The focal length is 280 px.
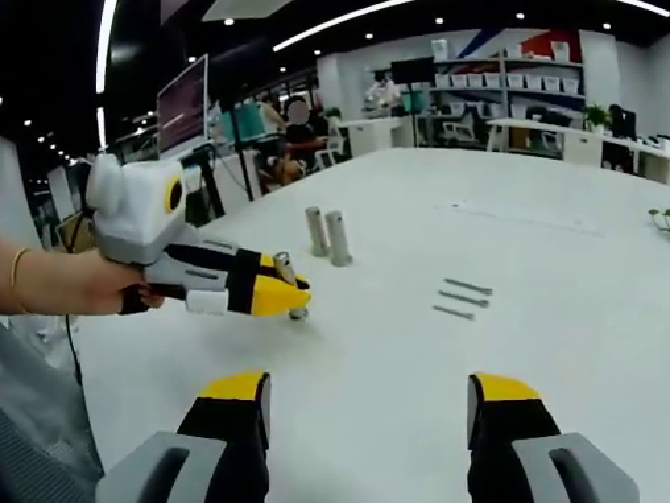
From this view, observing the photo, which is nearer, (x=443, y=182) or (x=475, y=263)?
(x=475, y=263)

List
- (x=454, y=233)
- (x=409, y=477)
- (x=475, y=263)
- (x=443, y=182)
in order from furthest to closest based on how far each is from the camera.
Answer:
(x=443, y=182) → (x=454, y=233) → (x=475, y=263) → (x=409, y=477)

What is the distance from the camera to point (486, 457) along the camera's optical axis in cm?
5.7

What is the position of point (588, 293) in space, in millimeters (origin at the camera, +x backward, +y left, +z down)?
(-196, -259, 44)

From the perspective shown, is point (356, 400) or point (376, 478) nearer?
point (376, 478)

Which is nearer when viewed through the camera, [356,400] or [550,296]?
[356,400]

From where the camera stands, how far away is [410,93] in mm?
3304

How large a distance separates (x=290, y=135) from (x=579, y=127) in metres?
3.374

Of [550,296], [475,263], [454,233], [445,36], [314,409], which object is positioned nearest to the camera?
[314,409]

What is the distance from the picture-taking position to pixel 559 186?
46.5 cm

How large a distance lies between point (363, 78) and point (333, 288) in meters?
6.156

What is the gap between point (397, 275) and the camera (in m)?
0.300

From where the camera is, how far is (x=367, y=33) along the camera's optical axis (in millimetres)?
4499

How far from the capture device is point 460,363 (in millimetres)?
181

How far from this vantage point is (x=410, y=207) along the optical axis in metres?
0.465

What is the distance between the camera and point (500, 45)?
135.30 inches

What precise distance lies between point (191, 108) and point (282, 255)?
642 mm

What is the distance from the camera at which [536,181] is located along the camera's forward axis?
511 millimetres

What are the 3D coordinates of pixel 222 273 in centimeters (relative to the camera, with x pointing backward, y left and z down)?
(-19.4, 8.3, 1.6)

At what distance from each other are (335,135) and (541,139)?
314.0cm

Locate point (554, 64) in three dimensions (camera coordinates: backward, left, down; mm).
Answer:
(-2740, -3590, -3185)

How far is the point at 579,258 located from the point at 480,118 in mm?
4958

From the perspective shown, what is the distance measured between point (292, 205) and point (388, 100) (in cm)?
445.1
